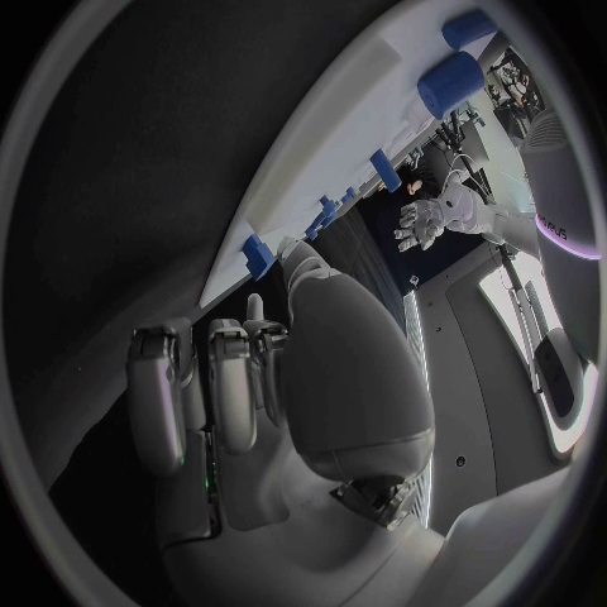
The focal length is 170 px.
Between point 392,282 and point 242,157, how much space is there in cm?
299.4

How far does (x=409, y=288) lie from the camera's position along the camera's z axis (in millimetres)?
2810

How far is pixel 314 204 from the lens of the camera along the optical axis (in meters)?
0.143

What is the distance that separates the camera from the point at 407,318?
2.370m

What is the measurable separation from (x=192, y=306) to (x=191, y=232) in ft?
0.348

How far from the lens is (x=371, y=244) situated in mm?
2396

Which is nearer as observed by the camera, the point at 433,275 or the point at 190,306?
the point at 190,306

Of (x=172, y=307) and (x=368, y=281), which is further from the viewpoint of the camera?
(x=368, y=281)

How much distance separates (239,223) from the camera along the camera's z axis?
103mm

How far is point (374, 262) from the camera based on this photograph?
2104mm

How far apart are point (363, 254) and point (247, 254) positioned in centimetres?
189.2

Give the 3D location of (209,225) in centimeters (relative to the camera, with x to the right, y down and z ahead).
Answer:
(-5.3, -3.7, 8.9)

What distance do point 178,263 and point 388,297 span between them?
7.535 feet

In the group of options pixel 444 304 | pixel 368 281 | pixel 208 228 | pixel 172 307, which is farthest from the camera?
pixel 444 304

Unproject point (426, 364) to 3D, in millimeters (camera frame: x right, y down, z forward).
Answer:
(1470, 564, 1581)

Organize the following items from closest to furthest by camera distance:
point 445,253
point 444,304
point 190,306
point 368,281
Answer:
point 190,306, point 368,281, point 444,304, point 445,253

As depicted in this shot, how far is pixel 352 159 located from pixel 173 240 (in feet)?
0.419

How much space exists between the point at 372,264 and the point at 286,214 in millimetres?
2090

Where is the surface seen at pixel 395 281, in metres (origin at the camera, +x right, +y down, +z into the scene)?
(1.776, -0.327, 2.833)

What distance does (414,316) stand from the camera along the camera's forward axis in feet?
7.522

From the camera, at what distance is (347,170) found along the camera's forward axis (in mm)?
123

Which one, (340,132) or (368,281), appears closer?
(340,132)

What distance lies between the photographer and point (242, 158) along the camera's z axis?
0.067m
